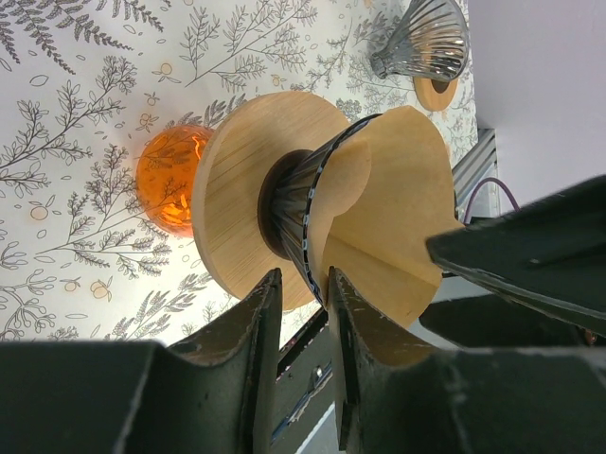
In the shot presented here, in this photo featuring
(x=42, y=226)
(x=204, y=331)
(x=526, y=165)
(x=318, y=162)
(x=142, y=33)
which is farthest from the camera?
(x=526, y=165)

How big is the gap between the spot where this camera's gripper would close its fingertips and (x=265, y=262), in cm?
4.9

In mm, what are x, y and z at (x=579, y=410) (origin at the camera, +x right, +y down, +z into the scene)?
(22, 15, 30)

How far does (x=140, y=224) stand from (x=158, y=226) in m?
0.014

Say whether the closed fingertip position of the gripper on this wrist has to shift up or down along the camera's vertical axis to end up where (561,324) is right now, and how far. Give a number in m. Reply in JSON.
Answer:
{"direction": "down", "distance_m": 0.030}

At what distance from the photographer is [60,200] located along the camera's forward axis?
244mm

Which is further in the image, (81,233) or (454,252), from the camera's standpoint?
(81,233)

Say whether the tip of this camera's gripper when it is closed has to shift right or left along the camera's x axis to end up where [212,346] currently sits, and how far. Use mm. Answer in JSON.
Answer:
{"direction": "left", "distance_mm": 17}

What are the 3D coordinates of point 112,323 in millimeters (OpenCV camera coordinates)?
(-150, 73, 282)

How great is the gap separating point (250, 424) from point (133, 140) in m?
0.256

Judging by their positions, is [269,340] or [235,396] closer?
[235,396]

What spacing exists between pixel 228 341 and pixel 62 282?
234 millimetres

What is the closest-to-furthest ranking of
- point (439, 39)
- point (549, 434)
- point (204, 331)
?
1. point (549, 434)
2. point (204, 331)
3. point (439, 39)

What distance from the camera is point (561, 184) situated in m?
0.738

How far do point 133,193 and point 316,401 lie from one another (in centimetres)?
34.6

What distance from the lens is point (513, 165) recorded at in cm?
77.6

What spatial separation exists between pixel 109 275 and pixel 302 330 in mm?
235

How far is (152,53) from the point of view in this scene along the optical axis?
269 mm

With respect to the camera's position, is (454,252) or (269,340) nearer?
(269,340)

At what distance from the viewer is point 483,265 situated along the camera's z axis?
145 mm

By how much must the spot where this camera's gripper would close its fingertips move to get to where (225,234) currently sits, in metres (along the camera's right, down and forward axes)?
(-0.037, -0.017, 0.025)

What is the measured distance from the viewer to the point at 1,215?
0.224 meters

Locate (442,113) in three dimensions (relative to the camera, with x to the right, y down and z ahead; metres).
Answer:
(0.214, -0.184, 0.590)

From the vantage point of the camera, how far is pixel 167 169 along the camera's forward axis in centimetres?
27.3

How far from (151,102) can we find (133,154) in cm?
4.1

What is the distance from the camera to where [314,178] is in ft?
0.479

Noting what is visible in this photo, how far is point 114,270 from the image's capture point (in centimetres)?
27.6
